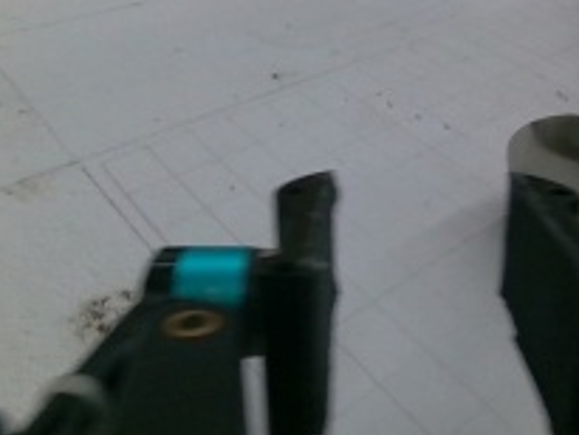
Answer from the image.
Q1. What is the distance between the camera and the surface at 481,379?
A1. 0.177 m.

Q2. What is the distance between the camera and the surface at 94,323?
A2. 0.195 m.

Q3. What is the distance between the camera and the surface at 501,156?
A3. 0.259 m.

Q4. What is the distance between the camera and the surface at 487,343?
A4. 0.187 m.

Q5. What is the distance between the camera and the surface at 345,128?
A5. 0.273 m.

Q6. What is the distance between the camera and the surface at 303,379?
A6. 0.082 m.

